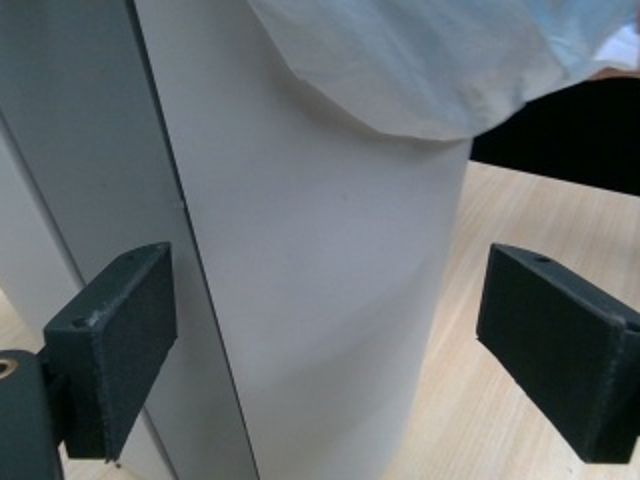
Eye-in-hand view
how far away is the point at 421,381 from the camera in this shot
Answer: 9.7 inches
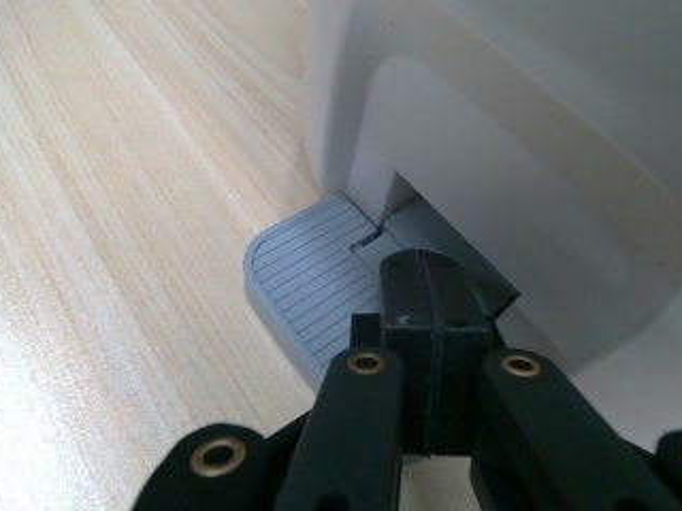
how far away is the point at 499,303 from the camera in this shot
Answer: 3.4 inches
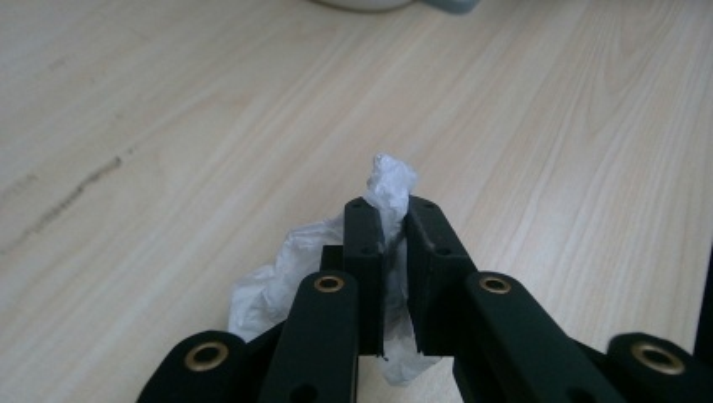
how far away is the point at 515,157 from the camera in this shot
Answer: 7.6 inches
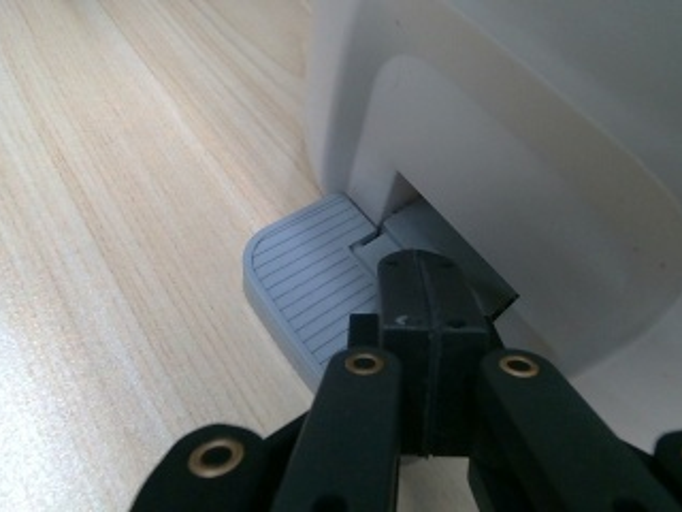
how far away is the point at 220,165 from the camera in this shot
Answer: 5.6 inches
